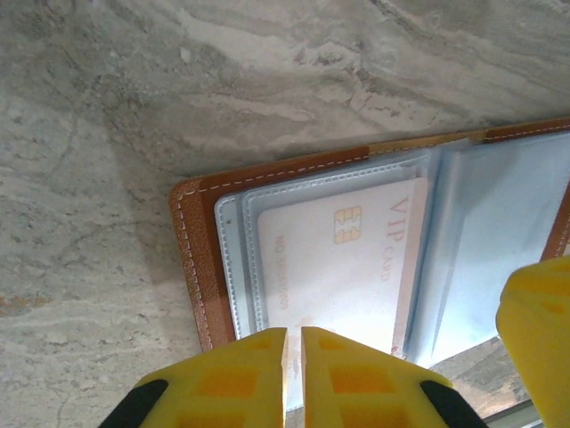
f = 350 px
Roughly how far is the credit card at (343,259) from pixel (88,40) in the actual scene?
Answer:
about 0.086 m
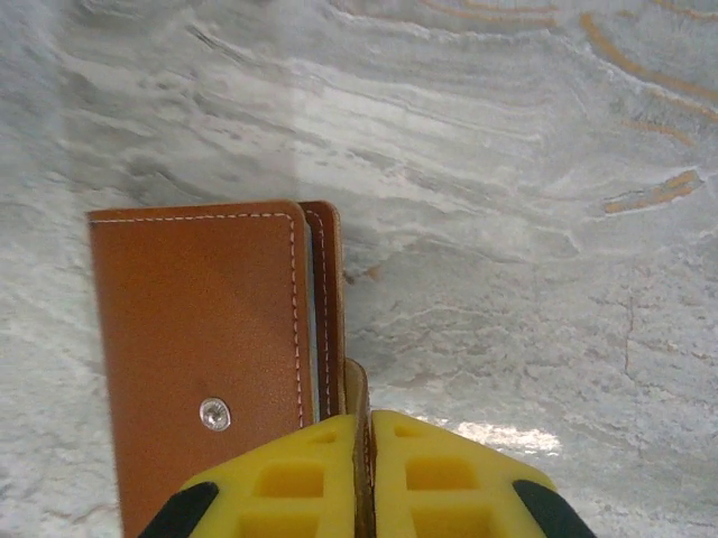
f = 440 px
Roughly how far is pixel (313,266) from pixel (67,410) in the actual scene?
Answer:
about 0.115 m
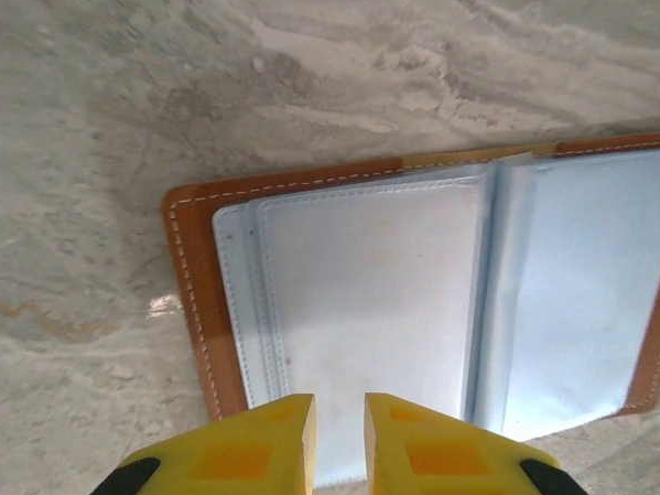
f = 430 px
Roughly how far is pixel (209,418) from the open orange-brown leather card holder at (361,298) in the actual scene?
Answer:
about 0.057 m
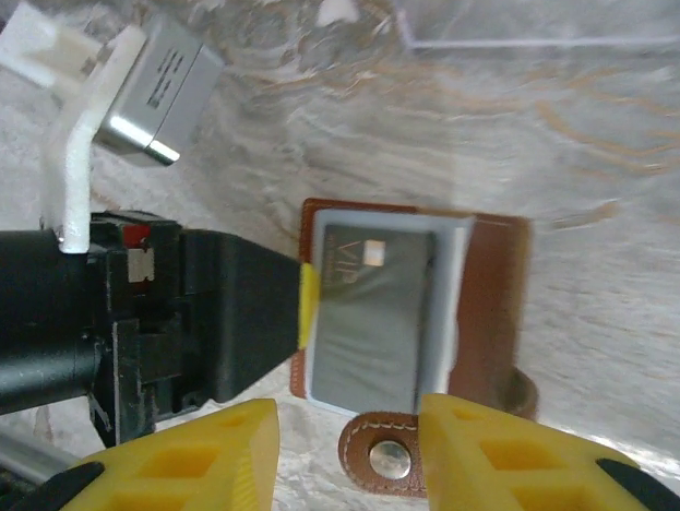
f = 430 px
Roughly how far is pixel (207,371) from pixel (627,333) in the actual scene?
Answer:
about 0.159 m
